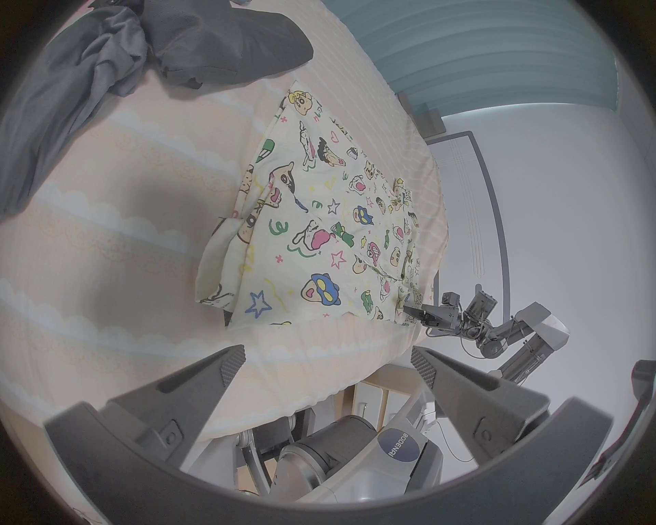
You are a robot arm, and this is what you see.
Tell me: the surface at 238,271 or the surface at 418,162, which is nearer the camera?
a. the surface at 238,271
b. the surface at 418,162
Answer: a
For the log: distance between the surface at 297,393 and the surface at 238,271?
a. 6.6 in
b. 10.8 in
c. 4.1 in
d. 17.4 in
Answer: a
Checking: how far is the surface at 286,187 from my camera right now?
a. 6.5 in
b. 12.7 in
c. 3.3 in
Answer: a
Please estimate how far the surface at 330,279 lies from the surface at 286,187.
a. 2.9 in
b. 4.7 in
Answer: b
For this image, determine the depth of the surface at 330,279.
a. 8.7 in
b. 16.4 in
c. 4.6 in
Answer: a
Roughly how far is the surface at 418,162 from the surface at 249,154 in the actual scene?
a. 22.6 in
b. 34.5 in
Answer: b
